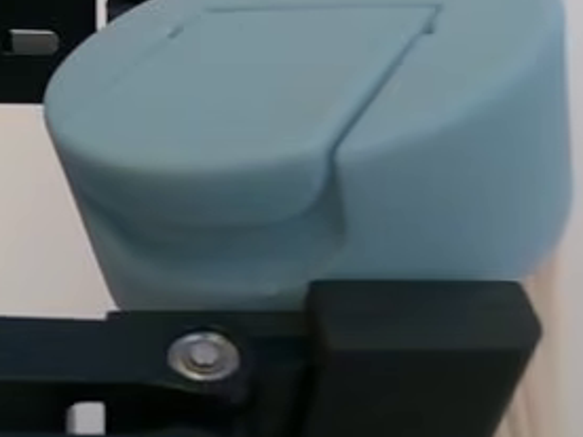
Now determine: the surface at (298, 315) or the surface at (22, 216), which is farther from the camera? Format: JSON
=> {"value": "surface at (22, 216)"}
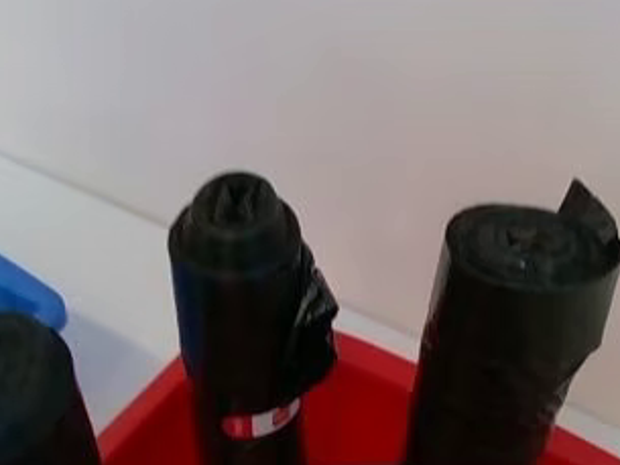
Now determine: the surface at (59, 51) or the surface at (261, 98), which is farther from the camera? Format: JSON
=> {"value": "surface at (59, 51)"}
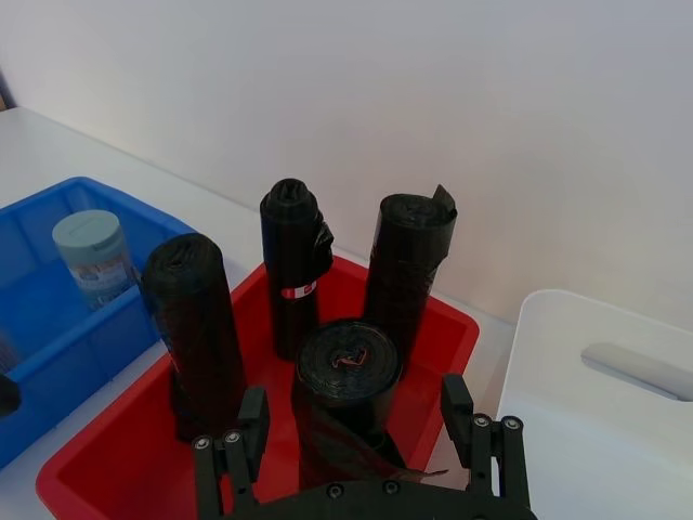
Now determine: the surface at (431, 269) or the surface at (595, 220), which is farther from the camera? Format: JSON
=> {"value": "surface at (595, 220)"}
